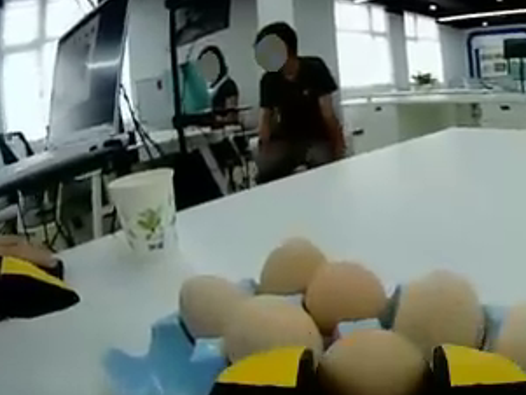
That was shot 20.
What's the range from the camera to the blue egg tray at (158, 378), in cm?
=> 17 cm.
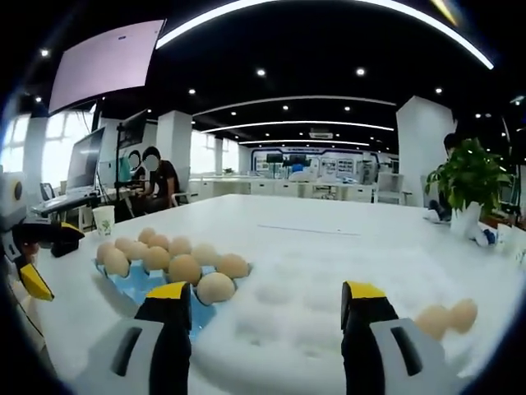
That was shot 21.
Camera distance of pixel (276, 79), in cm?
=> 289 cm.
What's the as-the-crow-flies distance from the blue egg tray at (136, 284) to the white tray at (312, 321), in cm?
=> 21 cm.
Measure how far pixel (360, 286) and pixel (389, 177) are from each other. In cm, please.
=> 307 cm.
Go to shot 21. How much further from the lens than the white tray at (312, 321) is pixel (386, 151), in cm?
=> 457 cm.
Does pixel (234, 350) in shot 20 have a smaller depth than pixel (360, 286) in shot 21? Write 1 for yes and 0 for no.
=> 0
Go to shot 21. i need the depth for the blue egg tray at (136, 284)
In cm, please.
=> 16 cm.
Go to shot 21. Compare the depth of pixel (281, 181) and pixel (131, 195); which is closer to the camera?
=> Pixel (131, 195).
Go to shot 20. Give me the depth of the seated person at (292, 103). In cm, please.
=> 199 cm.
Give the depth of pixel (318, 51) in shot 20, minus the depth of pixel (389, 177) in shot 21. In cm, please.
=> 193 cm.
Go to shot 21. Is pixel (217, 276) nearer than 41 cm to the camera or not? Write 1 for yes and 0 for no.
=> 1
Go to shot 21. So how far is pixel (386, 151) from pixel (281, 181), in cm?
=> 453 cm.
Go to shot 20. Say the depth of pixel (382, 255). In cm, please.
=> 29 cm.
